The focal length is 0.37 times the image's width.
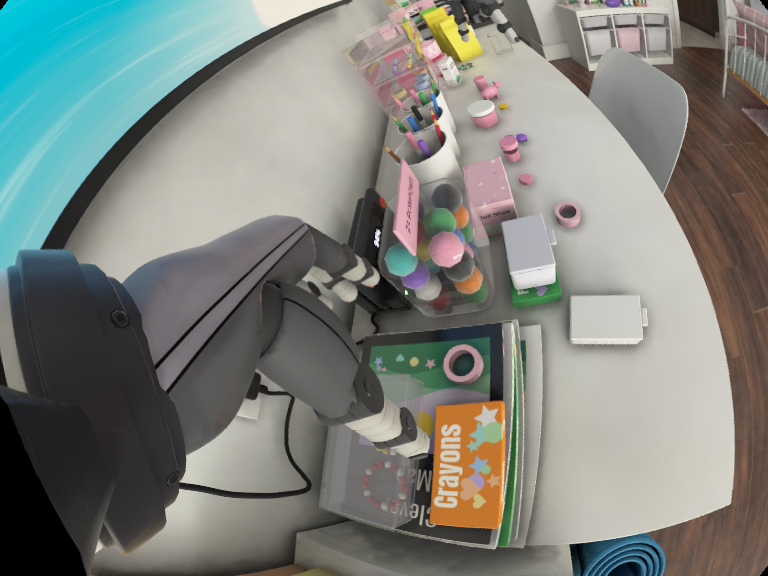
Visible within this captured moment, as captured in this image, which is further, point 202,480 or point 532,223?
point 532,223

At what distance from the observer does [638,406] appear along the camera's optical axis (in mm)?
223

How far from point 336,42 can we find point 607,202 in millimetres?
918

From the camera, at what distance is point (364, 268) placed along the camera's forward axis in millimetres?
180

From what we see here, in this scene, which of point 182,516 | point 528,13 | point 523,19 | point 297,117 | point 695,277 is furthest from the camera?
point 523,19

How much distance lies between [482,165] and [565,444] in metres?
0.434

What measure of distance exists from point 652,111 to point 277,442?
1011mm

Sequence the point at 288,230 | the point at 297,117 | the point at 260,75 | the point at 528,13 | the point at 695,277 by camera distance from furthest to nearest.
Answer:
the point at 528,13 → the point at 297,117 → the point at 260,75 → the point at 695,277 → the point at 288,230

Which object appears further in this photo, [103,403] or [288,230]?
[288,230]

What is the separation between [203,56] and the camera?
0.224 metres

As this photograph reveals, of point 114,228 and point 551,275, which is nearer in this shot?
point 114,228

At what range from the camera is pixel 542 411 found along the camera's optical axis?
29.2 cm

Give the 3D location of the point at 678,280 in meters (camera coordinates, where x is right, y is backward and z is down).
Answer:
(0.408, -0.244, -0.010)

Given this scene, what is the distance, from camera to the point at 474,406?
257 millimetres

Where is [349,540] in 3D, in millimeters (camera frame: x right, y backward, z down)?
(-51, -305, 375)

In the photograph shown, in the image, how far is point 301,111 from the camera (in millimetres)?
509

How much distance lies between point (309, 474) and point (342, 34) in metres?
1.269

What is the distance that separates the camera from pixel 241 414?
11.90 inches

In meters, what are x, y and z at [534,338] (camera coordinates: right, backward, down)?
(0.195, -0.330, 0.065)

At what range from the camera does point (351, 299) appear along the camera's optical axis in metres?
0.208

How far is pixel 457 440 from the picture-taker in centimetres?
24.8

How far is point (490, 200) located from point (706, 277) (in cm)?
119.7

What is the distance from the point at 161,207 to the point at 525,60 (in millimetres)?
1086
